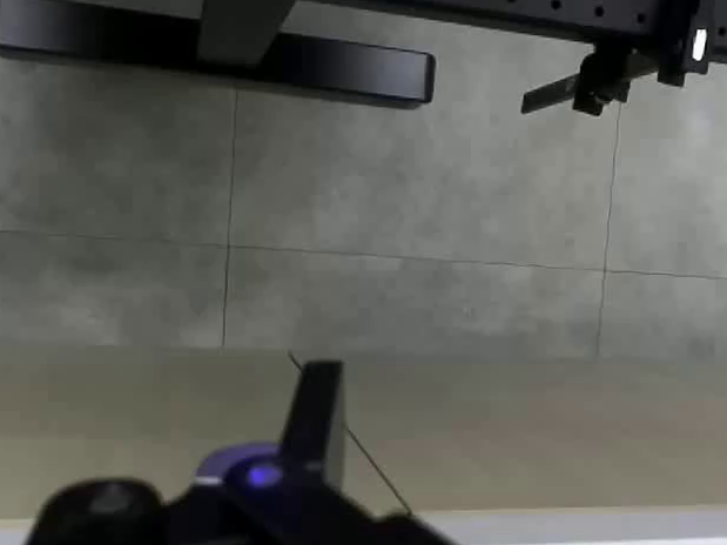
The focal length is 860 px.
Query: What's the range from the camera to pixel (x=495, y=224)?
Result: 45.9 inches
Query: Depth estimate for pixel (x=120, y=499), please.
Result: 4.3 inches
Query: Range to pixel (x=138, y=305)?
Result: 42.8 inches
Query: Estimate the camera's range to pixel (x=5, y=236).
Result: 41.5 inches
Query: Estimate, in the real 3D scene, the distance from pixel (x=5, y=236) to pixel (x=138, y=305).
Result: 6.7 inches
